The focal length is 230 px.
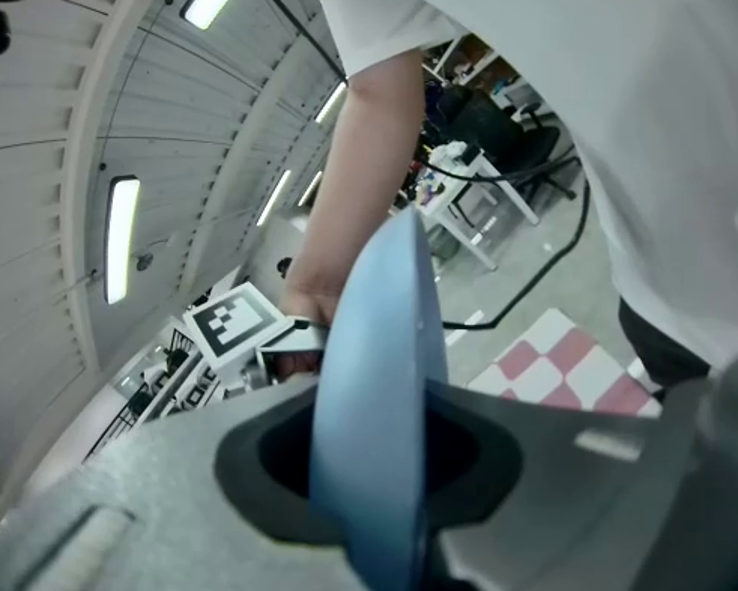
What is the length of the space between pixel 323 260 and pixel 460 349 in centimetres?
172.1

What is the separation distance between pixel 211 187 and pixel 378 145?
3.277 meters

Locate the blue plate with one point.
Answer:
(373, 363)

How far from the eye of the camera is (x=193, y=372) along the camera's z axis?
7.913 ft

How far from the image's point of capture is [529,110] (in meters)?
1.176

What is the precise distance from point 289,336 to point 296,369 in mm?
25

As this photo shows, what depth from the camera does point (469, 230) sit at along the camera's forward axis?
2.377 meters

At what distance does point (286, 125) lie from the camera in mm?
2949

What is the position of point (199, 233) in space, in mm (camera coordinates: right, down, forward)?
(-2492, -847, 2744)

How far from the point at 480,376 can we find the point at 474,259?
182.3cm

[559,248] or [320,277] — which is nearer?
[320,277]

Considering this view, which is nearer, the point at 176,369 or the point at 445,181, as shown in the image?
the point at 445,181

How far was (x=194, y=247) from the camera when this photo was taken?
2.831 m

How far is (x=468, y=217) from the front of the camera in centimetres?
253.8

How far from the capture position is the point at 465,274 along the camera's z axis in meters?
2.115

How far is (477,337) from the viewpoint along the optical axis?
1621 millimetres

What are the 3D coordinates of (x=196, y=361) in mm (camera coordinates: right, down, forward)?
(-2248, 939, 2526)
